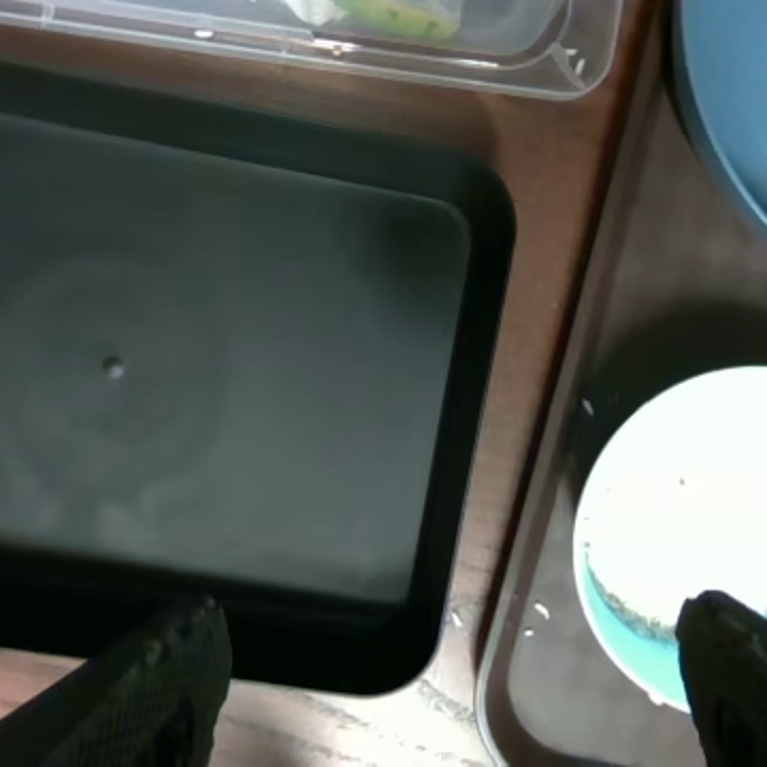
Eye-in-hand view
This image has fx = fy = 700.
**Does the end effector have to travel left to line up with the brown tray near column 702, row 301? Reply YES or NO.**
NO.

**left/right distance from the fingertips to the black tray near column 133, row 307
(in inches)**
4.7 inches to the left.

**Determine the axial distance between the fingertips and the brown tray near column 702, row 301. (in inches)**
Approx. 7.6 inches.

